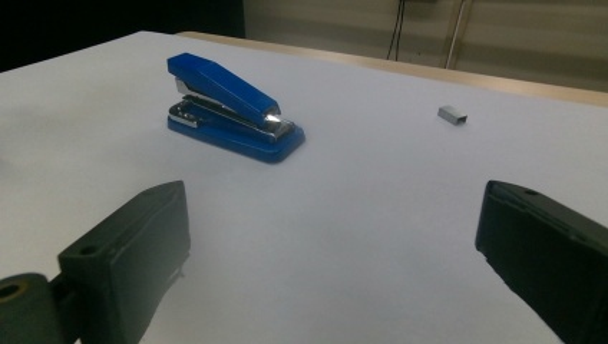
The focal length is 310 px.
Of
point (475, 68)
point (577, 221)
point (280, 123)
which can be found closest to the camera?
point (577, 221)

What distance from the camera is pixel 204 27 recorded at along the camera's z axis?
3.654 ft

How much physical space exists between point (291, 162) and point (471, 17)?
1.336 m

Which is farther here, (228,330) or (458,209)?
(458,209)

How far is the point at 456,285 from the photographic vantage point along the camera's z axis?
0.163 meters

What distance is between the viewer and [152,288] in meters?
0.072

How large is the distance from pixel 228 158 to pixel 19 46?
77.8cm

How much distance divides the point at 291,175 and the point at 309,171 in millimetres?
14

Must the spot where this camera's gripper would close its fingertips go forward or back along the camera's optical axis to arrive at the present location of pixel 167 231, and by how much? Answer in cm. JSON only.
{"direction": "back", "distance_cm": 3.4}

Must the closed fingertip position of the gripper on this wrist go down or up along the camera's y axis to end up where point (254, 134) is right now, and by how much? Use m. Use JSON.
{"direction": "up", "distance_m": 0.038}

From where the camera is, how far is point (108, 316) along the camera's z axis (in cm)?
5.8

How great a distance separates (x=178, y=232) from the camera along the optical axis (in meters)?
0.085

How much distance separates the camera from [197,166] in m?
0.250

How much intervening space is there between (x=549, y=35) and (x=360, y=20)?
2.360ft

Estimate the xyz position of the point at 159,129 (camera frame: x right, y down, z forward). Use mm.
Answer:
(-138, -40, 298)

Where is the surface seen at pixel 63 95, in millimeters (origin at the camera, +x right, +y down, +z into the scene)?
(-286, -91, 369)

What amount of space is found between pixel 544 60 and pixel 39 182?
5.115 ft

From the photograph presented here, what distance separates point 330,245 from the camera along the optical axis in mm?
186

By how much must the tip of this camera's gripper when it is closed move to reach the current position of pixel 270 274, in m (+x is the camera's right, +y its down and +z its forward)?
(-0.027, 0.051, 0.060)

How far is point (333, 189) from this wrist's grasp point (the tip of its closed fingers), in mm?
113

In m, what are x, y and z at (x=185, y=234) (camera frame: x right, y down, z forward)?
(-0.033, 0.018, 0.088)

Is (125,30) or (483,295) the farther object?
(125,30)

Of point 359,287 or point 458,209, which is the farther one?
point 458,209

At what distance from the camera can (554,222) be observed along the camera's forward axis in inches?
2.71

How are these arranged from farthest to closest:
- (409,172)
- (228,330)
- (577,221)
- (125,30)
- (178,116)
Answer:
(125,30) > (178,116) > (409,172) > (228,330) > (577,221)

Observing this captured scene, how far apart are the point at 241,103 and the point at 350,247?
5.62 inches

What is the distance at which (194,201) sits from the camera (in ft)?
0.720
